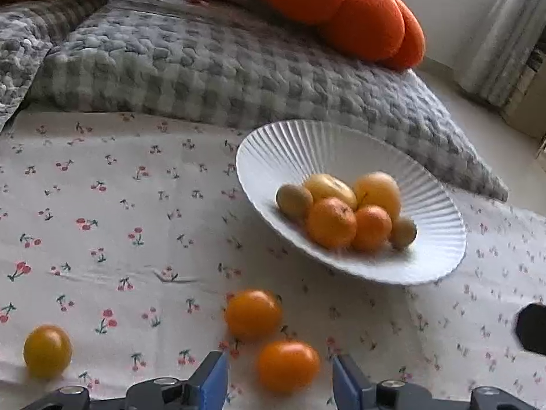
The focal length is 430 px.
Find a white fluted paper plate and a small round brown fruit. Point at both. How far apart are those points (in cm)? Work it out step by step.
White fluted paper plate: pixel (278, 154), depth ≈ 38.7 cm
Small round brown fruit: pixel (293, 201), depth ≈ 32.5 cm
Gap across the image ≈ 5.4 cm
Depth gap = 38.7 - 32.5 = 6.2 cm
Distance = sqrt(gap across the image^2 + depth gap^2) = sqrt(5.4^2 + 6.2^2) = 8.2 cm
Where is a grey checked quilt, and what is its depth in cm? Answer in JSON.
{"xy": [126, 60], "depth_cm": 38.9}
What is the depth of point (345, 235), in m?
0.313
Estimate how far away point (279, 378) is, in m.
0.250
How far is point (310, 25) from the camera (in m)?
0.519
